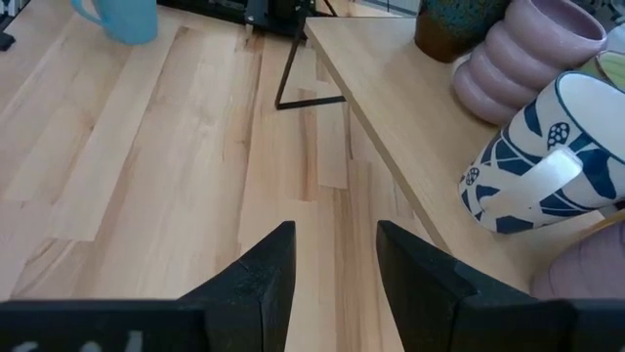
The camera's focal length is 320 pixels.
distance from camera to the blue mug located at (129, 16): 0.428 meters
distance from camera to the handle located at (559, 167): 0.174 meters
the handle located at (559, 167) physical width: 0.017 meters
the blue mug located at (129, 16) to the handle located at (559, 167) dist: 0.510 meters
